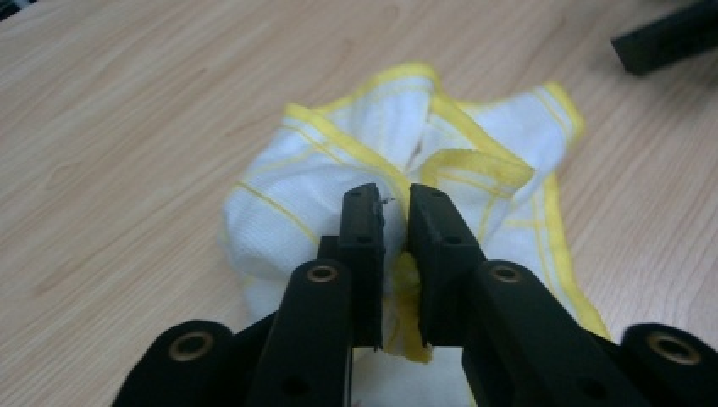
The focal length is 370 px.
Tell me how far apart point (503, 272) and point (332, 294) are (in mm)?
34

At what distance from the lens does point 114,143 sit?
21.4 cm

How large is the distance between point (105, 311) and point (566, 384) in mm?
186

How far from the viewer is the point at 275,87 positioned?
22.0cm

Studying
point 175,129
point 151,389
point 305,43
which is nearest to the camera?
point 151,389

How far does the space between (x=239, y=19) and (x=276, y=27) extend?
32mm

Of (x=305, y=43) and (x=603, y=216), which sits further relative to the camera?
(x=305, y=43)

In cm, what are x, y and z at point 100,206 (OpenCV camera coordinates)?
(-13.7, 0.1, 19.4)

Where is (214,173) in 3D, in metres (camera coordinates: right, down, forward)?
(-0.077, -0.016, 0.195)

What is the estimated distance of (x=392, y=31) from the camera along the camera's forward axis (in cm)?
23.2

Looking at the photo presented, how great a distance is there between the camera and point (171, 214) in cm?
18.6

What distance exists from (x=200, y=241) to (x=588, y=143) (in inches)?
7.61

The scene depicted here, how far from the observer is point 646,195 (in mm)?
161

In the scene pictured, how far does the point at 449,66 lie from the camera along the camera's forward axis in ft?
0.695

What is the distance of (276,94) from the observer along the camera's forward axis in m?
0.217

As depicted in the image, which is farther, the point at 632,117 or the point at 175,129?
the point at 175,129

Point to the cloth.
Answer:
(322, 170)

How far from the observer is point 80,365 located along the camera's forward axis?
0.155m
